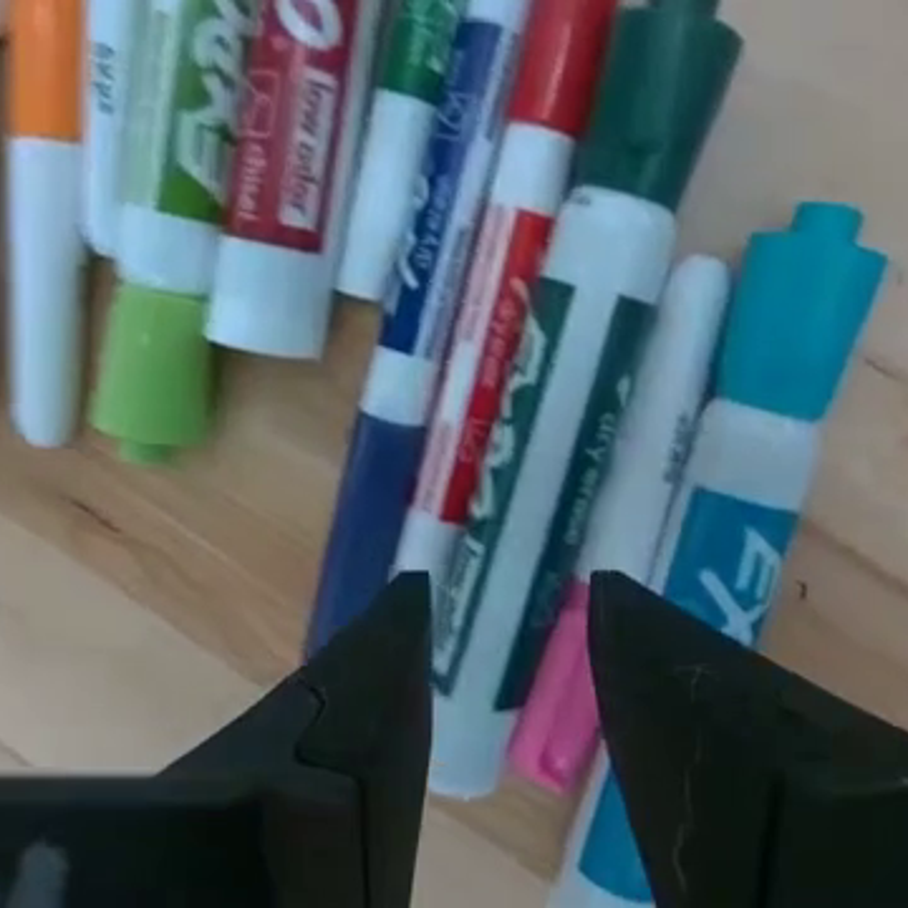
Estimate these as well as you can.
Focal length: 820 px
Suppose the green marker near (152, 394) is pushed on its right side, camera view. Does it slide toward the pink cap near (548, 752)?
no
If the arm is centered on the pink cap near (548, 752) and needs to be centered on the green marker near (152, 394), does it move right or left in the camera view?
left
